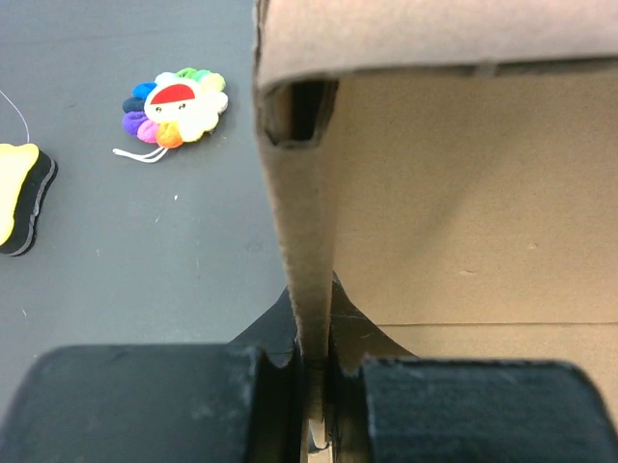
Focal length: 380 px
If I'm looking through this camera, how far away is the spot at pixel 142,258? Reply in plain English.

The camera is 23.1 cm from the spot at pixel 142,258.

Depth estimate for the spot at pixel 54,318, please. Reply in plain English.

I'd estimate 22.2 cm.

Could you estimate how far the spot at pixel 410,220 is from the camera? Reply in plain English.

Approximately 13.3 cm.

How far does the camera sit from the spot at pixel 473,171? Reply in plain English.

The spot at pixel 473,171 sits about 11.4 cm away.

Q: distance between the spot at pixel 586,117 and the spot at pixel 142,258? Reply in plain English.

Approximately 22.6 cm.

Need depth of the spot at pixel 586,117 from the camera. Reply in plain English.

About 9.8 cm.

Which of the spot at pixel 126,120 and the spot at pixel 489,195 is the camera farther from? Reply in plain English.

Looks like the spot at pixel 126,120.

